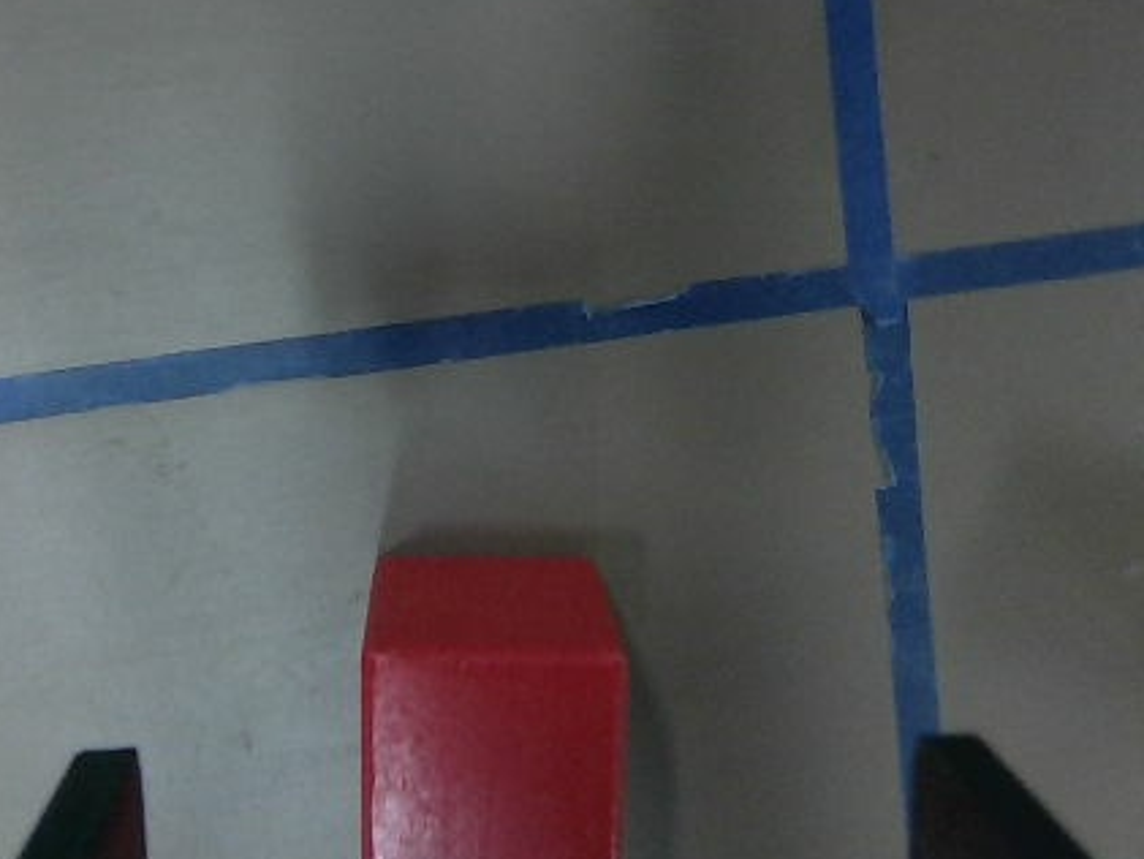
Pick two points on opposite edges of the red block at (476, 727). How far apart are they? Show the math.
Actual span ≈ 4.8 cm
Endpoints: (365, 727), (626, 727)
Span in the image = 626 − 365 = 261 px
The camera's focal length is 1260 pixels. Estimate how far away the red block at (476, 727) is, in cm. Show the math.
Distance from the camera = focal length × actual span ÷ span in the image = 1260 × 4.8 ÷ 261 = 23.2 cm
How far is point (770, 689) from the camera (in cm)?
28.4
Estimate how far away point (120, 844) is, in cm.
13.5
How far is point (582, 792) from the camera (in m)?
0.24
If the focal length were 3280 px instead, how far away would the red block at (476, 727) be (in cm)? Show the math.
Distance from the camera = focal length × actual span ÷ span in the image = 3280 × 4.8 ÷ 261 = 60.3 cm
